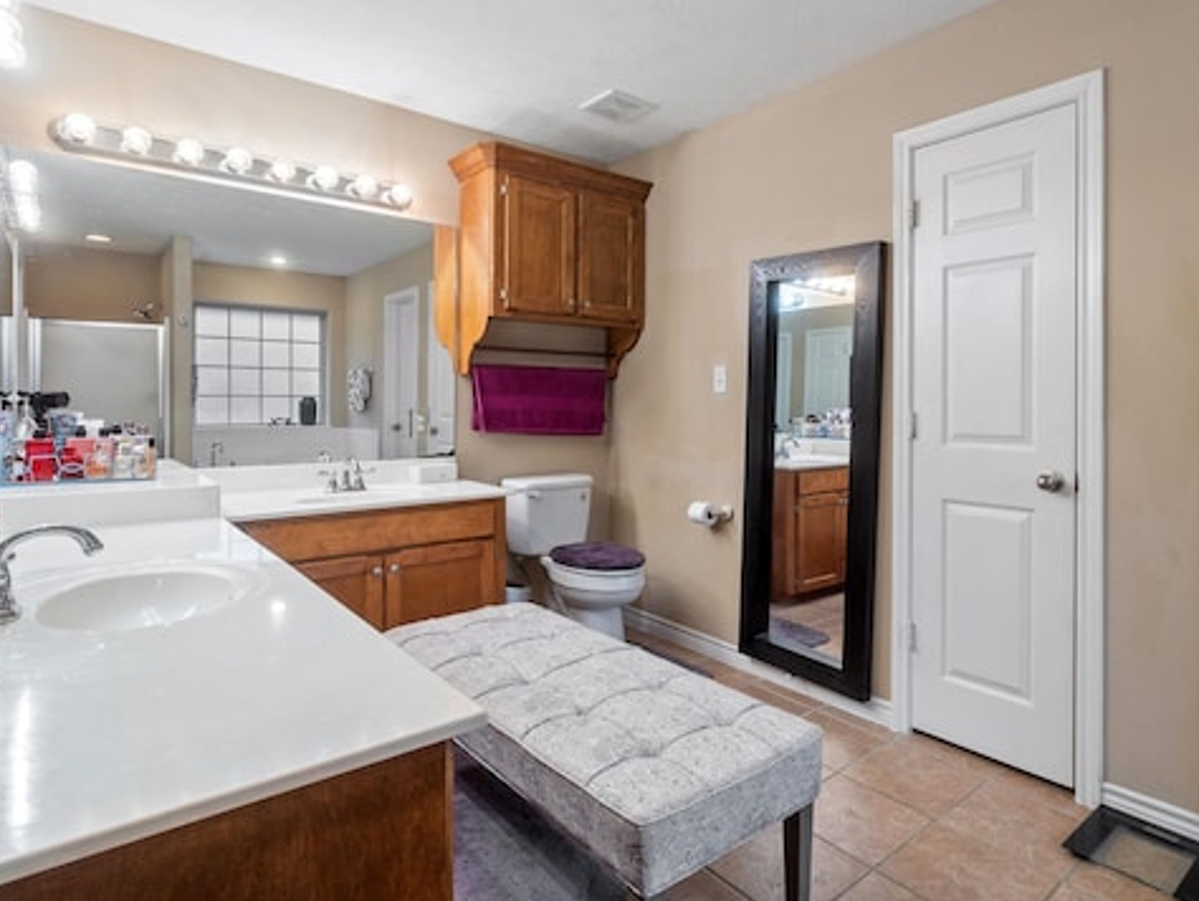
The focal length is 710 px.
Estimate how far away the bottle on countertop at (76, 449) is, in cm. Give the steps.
Edge pixels: (81, 425), (70, 480)
Actual size: about 15.5 cm
Size in the image = sqrt((81 - 70)^2 + (480 - 425)^2) = 56 px
Distance = focal length * actual size / size in the image = 710 * 15.5 / 56 = 196.5 cm
